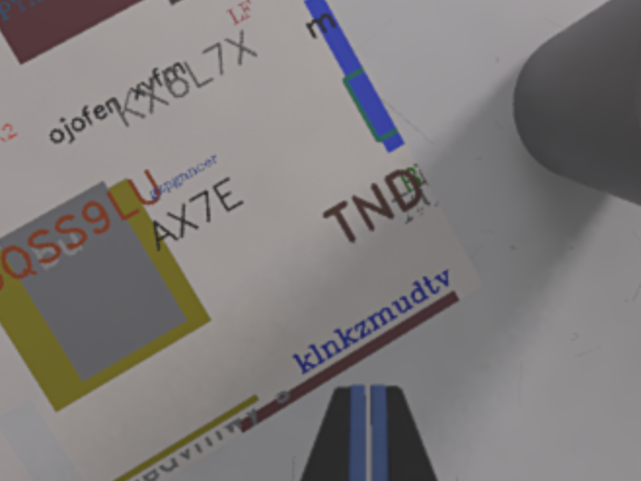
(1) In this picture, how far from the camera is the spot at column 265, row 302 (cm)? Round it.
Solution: Approx. 28 cm
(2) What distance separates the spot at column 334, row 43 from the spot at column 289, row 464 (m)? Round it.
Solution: Approx. 0.14 m
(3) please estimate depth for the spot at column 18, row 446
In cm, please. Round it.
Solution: Approx. 28 cm
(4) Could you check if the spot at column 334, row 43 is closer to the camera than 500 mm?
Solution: Yes
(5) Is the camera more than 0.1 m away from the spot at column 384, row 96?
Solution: Yes
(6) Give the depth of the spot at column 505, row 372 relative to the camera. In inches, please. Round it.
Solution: Approx. 12 in
